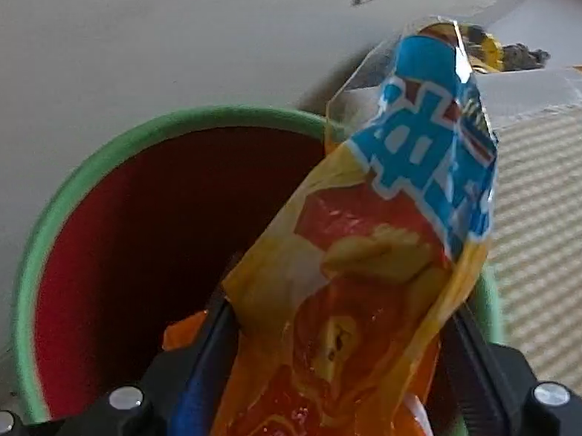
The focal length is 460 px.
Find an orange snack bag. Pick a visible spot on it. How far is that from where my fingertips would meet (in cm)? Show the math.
Where the fingertips would meet: at (339, 311), depth: about 13.1 cm
Orange snack bag: at (346, 291), depth: about 9.4 cm
Forward = object depth - fingertip depth = 9.4 - 13.1 = -3.7 cm
Right of the fingertips: about 0.1 cm
Down from the fingertips: about -1.4 cm
Distance = sqrt(forward^2 + right^2 + down^2) = sqrt((-3.7)^2 + 0.1^2 + (-1.4)^2) = 4.0 cm
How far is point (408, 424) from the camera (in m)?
0.10
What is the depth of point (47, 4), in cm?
31.5
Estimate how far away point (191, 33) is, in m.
0.48
